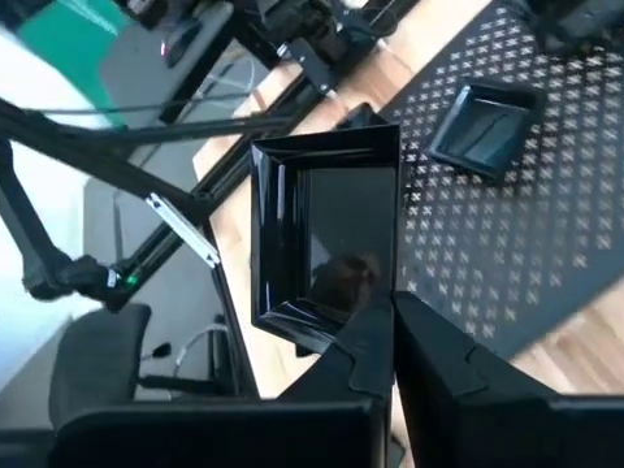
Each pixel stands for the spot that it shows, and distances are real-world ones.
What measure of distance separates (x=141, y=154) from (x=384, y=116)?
0.431 meters

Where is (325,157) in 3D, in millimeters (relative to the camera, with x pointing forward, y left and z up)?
(134, -5, 24)

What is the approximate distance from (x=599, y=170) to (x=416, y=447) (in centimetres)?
22.2

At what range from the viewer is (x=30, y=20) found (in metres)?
3.063

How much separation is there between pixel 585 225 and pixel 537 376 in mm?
180

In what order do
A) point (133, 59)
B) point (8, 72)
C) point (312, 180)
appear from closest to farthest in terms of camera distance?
point (312, 180) < point (133, 59) < point (8, 72)

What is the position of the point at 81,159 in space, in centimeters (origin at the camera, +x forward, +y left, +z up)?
(63.1, 32.3, 10.6)

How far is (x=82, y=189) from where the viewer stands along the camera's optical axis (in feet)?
11.117

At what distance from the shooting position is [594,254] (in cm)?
21.4

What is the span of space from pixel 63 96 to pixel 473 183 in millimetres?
3631

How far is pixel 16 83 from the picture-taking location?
302.4cm

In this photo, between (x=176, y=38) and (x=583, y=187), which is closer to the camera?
(x=583, y=187)

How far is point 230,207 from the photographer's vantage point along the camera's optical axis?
0.748 metres

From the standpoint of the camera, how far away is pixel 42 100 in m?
3.102

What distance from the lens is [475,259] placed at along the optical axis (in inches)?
10.23

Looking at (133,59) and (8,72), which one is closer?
(133,59)

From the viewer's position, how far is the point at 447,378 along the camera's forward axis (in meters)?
0.061
